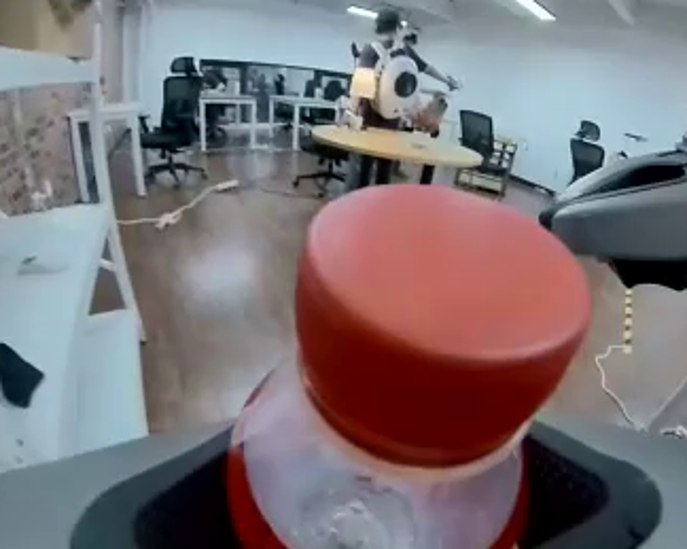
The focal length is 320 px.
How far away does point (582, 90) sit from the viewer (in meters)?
3.188

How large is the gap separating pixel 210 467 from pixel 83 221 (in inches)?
39.84

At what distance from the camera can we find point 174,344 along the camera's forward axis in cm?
126.3

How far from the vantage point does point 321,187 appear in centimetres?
312.6

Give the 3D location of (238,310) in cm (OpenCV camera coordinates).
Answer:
(-49.2, 17.1, 149.0)

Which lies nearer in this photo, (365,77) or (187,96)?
(365,77)

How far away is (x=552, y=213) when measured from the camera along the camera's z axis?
0.488 feet

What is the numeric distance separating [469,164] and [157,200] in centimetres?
245.5

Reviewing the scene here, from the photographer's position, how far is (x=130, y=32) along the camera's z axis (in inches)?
152.66

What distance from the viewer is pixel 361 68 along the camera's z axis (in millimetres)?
1758

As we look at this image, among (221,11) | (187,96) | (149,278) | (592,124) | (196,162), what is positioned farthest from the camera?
(221,11)

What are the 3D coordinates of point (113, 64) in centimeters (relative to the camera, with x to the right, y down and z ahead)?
(-334.4, -285.9, 354.5)

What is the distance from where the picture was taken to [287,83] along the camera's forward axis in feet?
15.740

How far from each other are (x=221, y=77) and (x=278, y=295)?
458.6cm

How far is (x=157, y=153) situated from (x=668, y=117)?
6025 millimetres

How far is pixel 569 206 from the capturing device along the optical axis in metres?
0.139

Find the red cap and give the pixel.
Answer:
[442, 314]

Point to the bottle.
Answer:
(391,412)

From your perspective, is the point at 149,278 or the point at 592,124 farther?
the point at 592,124
